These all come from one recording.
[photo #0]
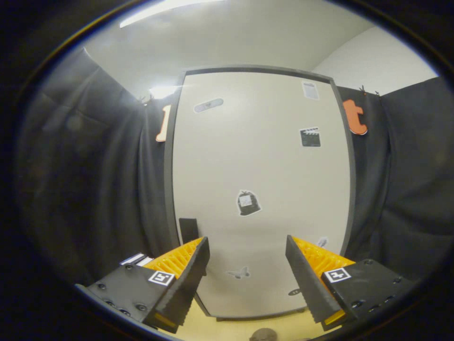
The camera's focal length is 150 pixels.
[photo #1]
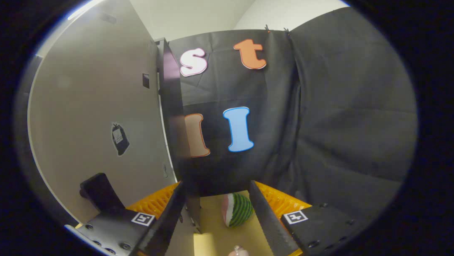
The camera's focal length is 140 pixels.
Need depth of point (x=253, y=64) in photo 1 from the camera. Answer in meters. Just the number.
0.741
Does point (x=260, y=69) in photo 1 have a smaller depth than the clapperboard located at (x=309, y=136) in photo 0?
no
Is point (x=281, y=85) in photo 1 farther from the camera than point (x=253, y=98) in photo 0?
yes
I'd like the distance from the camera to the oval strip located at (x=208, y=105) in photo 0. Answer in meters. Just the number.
0.244
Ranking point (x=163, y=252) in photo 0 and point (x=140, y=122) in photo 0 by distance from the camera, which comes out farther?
point (x=140, y=122) in photo 0
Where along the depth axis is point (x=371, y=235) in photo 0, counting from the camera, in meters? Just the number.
0.562
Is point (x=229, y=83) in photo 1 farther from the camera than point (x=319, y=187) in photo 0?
yes
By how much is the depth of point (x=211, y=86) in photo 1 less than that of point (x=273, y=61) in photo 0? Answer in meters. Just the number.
0.646
